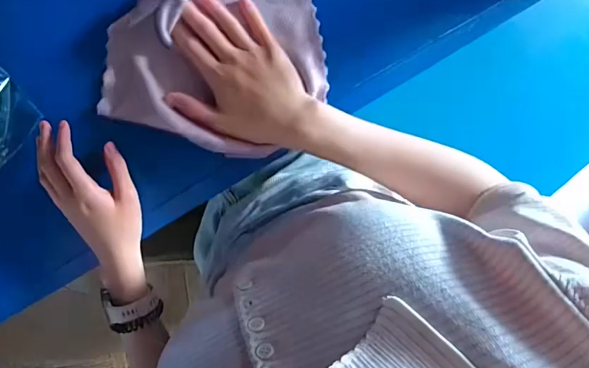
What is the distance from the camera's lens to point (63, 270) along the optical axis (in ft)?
1.296

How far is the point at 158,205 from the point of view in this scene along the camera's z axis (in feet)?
1.330

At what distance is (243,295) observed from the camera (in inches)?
10.79

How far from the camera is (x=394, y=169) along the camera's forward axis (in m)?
0.351

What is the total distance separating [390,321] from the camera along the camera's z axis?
0.687 ft

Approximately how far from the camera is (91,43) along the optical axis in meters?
0.389

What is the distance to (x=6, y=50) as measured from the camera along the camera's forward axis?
36.6 cm

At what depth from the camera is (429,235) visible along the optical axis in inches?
9.72

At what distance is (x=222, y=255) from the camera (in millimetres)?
473
